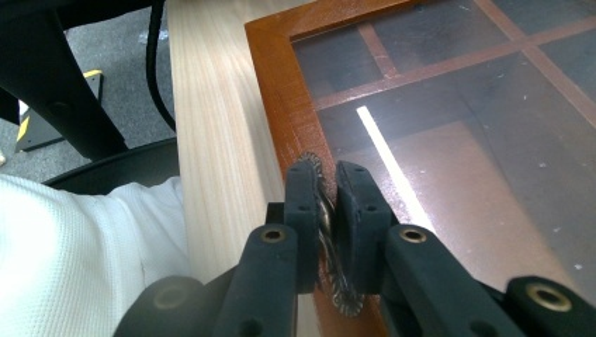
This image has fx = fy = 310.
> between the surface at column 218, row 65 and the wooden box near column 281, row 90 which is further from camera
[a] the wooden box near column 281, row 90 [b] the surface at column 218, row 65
b
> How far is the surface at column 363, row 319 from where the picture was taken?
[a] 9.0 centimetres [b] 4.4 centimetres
a
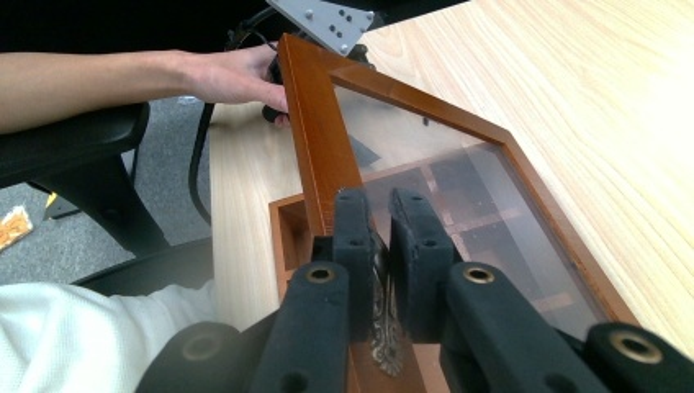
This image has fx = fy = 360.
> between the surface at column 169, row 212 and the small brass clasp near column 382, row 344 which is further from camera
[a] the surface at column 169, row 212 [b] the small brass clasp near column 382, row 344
a
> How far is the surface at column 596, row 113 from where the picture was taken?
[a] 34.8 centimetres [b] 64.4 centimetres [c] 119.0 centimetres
a
